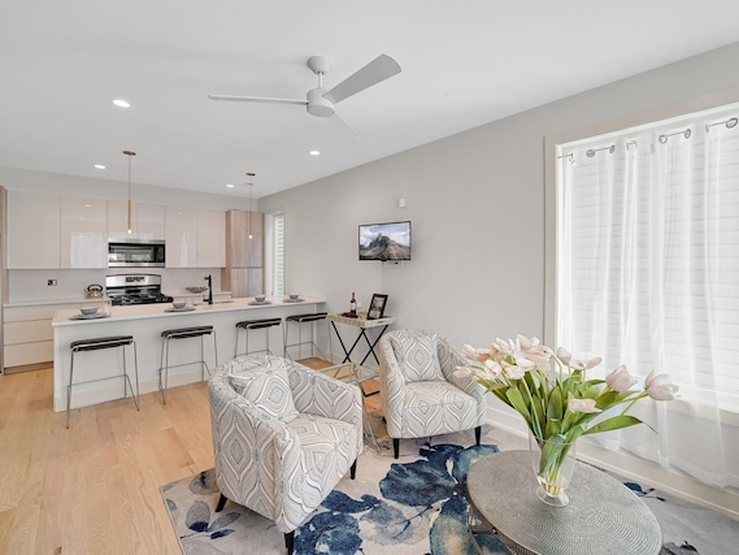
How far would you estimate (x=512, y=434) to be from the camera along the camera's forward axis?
3.01 metres

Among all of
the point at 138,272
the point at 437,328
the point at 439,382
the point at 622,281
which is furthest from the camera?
the point at 138,272

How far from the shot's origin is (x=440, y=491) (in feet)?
7.44

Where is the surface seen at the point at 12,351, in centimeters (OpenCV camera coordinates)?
(-457, 95, 474)

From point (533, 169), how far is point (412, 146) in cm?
145

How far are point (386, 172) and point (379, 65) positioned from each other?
2448 millimetres

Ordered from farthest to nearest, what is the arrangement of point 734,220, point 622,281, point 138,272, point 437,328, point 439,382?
point 138,272, point 437,328, point 439,382, point 622,281, point 734,220

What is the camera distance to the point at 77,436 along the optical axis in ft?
10.2

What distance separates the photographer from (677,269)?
7.18 feet

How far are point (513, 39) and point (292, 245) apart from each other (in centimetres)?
463

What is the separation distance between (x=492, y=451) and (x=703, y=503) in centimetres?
126

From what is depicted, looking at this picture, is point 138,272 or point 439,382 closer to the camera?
point 439,382

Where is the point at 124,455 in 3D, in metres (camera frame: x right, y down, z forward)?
(-1.87, 1.36, 2.79)

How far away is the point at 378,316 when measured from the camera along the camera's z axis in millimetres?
4155

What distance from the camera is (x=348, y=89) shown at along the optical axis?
2.05 meters

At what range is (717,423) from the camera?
6.65 ft

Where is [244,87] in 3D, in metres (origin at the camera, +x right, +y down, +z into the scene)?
(-0.91, -1.39, 2.62)

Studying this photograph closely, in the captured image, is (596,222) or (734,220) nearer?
(734,220)

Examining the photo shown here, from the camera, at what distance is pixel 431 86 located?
2542 millimetres

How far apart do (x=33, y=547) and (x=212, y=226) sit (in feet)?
17.2

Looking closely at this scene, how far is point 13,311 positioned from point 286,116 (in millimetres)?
4595

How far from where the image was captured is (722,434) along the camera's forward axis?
2027mm
